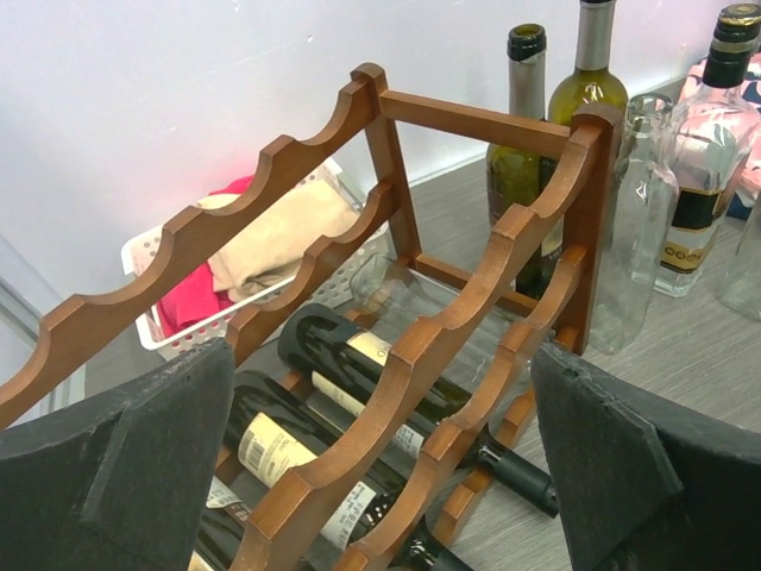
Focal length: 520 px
1. With pixel x growing to the right, is the x of the dark green wine bottle near (514, 165) minus the x of the pale printed label near (272, 452) positive or negative?
[1] negative
[2] positive
2
2. In a left-right flipped copy of this picture, which side would the pale printed label near (272, 452) be on relative to the dark green wine bottle near (514, 165), right or left?
[1] right
[2] left
1
3. If fog creeps into the image from the top edge, which of the pale printed label near (272, 452) or the dark green wine bottle near (514, 165) is swallowed first?
[1] the pale printed label
[2] the dark green wine bottle
2
